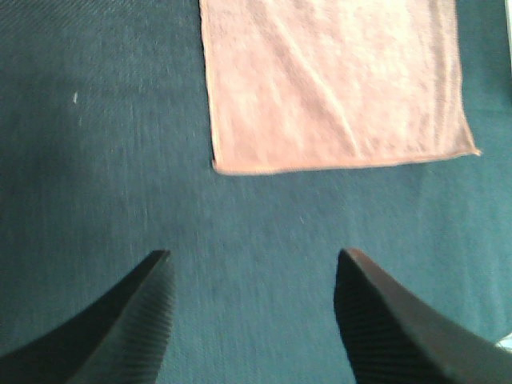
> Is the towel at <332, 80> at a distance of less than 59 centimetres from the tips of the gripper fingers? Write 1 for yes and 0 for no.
1
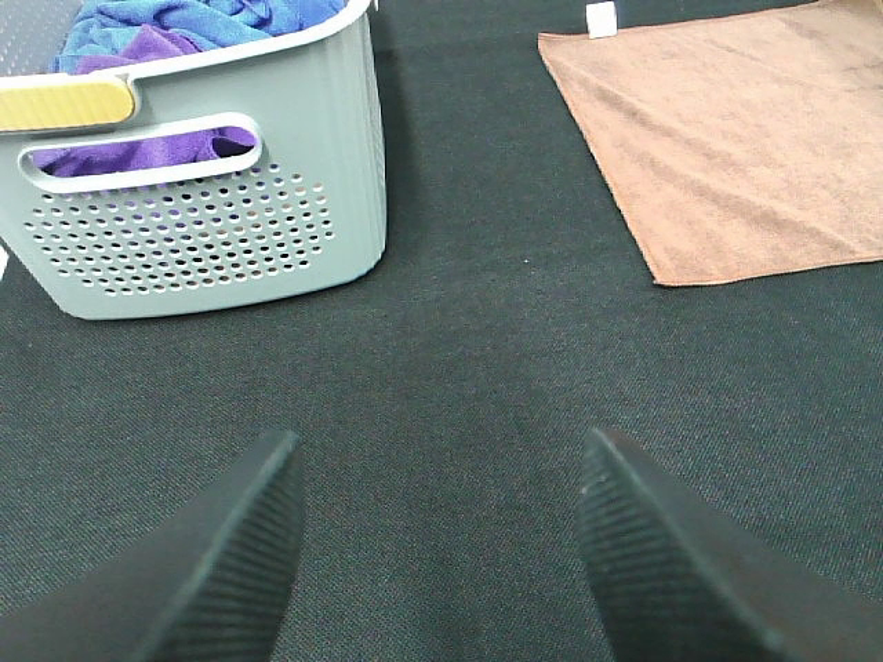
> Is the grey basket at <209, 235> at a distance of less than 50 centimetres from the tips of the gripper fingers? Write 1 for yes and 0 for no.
1
